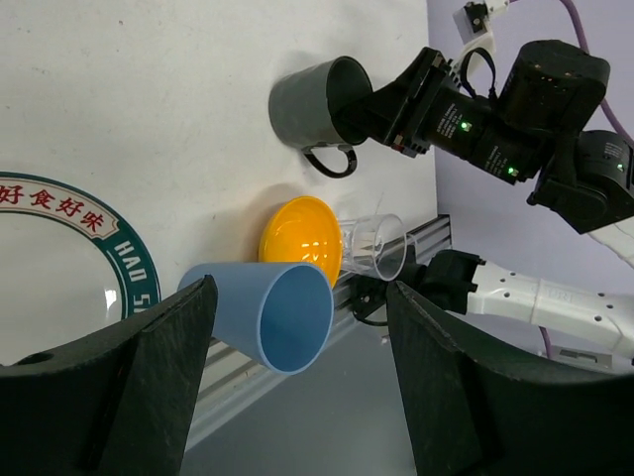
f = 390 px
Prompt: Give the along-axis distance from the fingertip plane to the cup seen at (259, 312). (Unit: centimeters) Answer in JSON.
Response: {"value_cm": 5.0}

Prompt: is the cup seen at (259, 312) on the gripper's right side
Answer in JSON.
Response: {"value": false}

